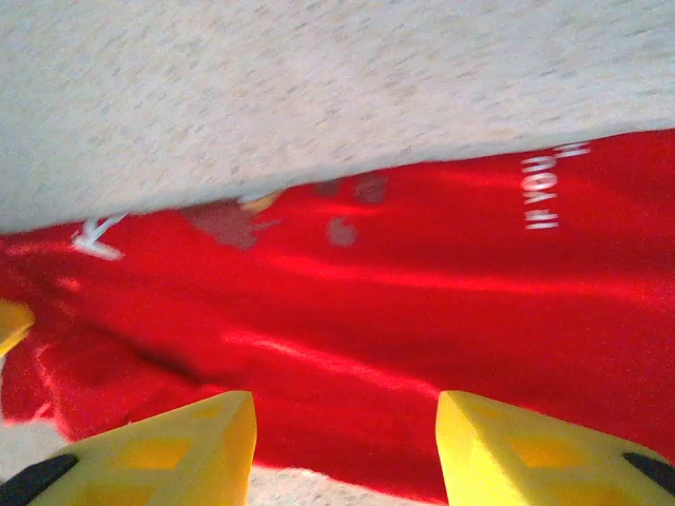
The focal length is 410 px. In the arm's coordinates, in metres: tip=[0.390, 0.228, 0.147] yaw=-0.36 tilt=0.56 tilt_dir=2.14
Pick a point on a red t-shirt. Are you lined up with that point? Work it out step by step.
Red t-shirt: pixel (422, 306)
Going straight down, the gripper lands at: (458, 294)
Offset right in the picture ≈ -0.017 m
Offset up in the picture ≈ -0.008 m
Picture right, in the arm's axes = (cos(yaw), sin(yaw)) = (cos(-0.36), sin(-0.36)) = (0.936, -0.352)
Picture up, in the arm's axes = (-sin(yaw), cos(yaw)) = (0.352, 0.936)
Move = offset right * picture right + offset up * picture up = -0.017 * (0.936, -0.352) + (-0.008) * (0.352, 0.936) = (-0.019, -0.002) m
Goal = tip + move = (0.390, 0.228) + (-0.019, -0.002) = (0.371, 0.226) m
Distance to move = sqrt((-0.019)^2 + (-0.002)^2) = 0.019 m
Lined up (within 0.02 m)? 0.019 < 0.02, so yes
